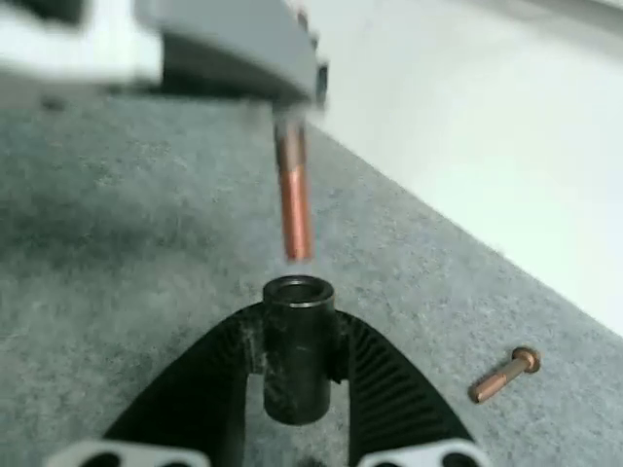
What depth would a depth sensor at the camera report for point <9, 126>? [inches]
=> 13.5
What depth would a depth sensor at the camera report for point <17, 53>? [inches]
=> 2.4
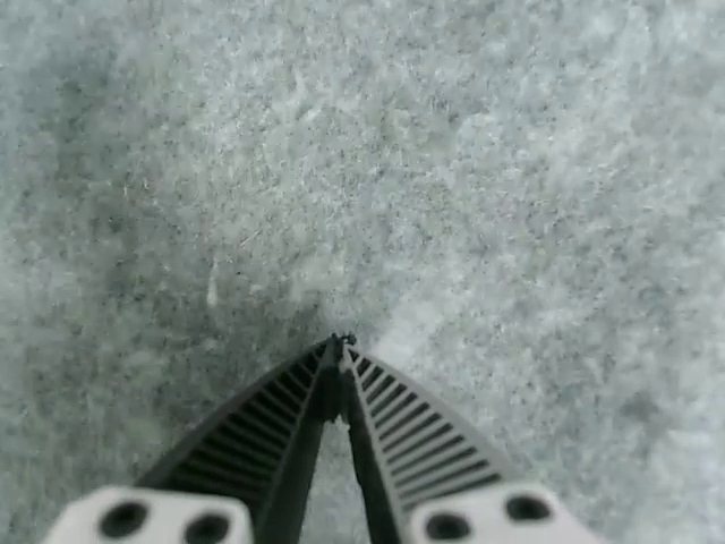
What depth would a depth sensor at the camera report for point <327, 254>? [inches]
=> 5.8
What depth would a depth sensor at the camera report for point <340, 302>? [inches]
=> 5.7
